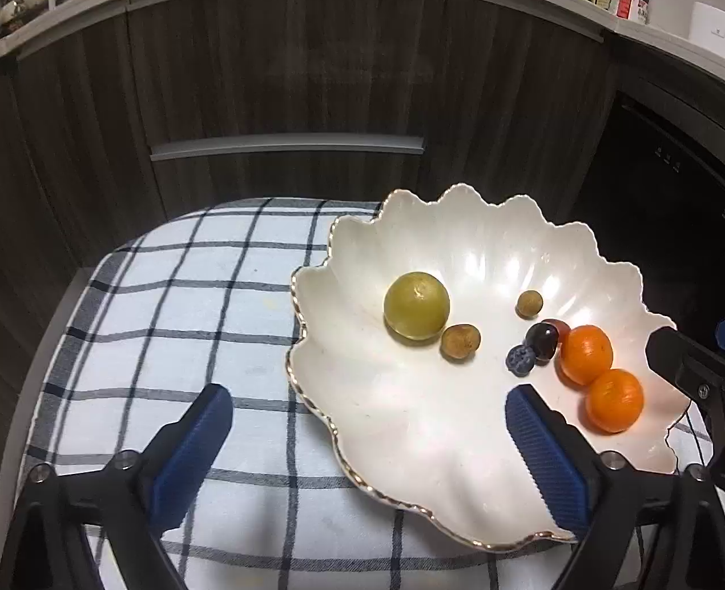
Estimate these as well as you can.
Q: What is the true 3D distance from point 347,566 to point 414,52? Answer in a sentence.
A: The 3D distance between point 347,566 and point 414,52 comes to 69.7 centimeters.
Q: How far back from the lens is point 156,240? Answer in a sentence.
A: Point 156,240 appears at a camera distance of 31.7 centimeters.
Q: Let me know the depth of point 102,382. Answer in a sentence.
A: The estimated depth of point 102,382 from the camera is 20.8 centimeters.
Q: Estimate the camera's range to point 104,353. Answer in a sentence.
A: Looking through the camera, point 104,353 is about 22.4 centimeters away.
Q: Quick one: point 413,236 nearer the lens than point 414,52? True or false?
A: true
